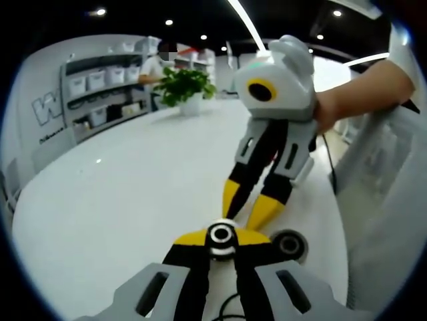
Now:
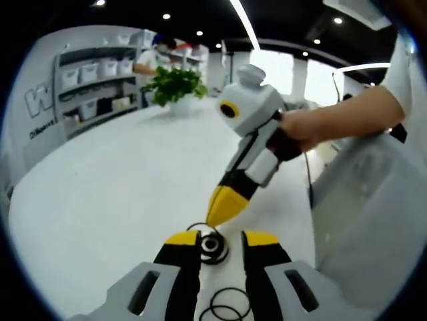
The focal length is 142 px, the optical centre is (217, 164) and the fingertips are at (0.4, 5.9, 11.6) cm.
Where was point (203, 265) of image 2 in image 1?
[213, 266]
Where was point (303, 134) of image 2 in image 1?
[321, 115]
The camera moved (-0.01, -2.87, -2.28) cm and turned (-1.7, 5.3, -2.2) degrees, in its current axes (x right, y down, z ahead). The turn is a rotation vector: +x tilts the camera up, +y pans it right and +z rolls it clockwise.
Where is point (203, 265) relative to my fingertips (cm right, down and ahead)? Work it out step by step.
In image 1: (213, 266)
Lens distortion: too large to triangulate
Depth ≈ 13.7 cm
Right of the camera ≈ -1.8 cm
Down from the camera ≈ 12.1 cm
From the fingertips = (right, down, depth) − fingertips = (-1.8, 12.1, 13.7) − (0.4, 5.9, 11.6) = (-2.2, 6.2, 2.1) cm
Would closing now pinch that exact spot? no
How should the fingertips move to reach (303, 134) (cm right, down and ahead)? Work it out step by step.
In image 1: (321, 115)
Lens distortion: too large to triangulate
Depth ≈ 15.9 cm
Right of the camera ≈ 11.3 cm
Down from the camera ≈ -3.8 cm
From the fingertips = (right, down, depth) − fingertips = (11.3, -3.8, 15.9) − (0.4, 5.9, 11.6) = (10.9, -9.7, 4.3) cm
Would closing now pinch that exact spot? no
